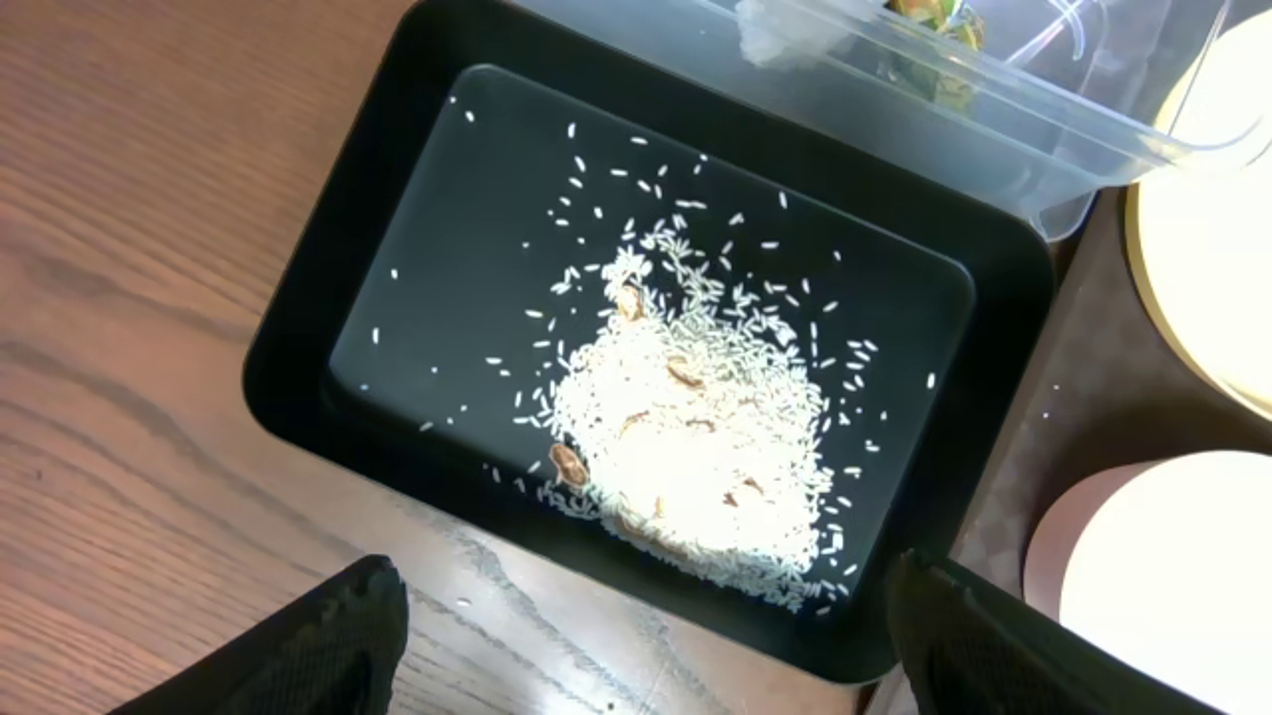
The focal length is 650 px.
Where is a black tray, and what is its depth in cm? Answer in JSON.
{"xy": [939, 285], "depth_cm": 28.0}
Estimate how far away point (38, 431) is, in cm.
28.5
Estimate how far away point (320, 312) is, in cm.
26.7
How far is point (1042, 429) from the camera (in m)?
0.277
